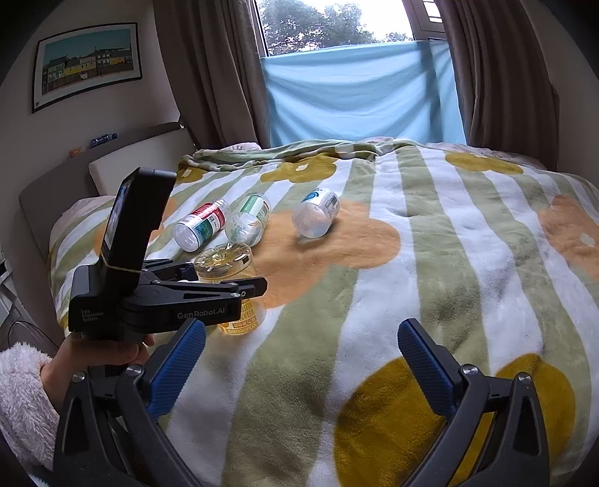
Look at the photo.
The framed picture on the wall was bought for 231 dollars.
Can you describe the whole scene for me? This is a bedroom with a bed covered by a green and white striped blanket with large orange and yellow flowers. Several clear plastic containers with labels lie on the bed, and a hand in a fluffy white sleeve holds a black gripper device near them. Behind the bed is a window with dark curtains and a light blue cloth across its lower part, and a framed picture hangs on the wall to the left.
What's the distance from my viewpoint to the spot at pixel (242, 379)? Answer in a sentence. The spot at pixel (242, 379) appears at a camera distance of 17 centimeters.
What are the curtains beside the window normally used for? They are normally used to block light and give privacy at a window.
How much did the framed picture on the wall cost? The framed picture cost 231 dollars.
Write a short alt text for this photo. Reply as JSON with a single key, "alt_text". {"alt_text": "A hand holding a black gripper device over a bed with clear plastic containers lying on a patterned blanket"}
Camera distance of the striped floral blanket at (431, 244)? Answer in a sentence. The image puts the striped floral blanket at (431, 244) at a depth of 28 centimeters.
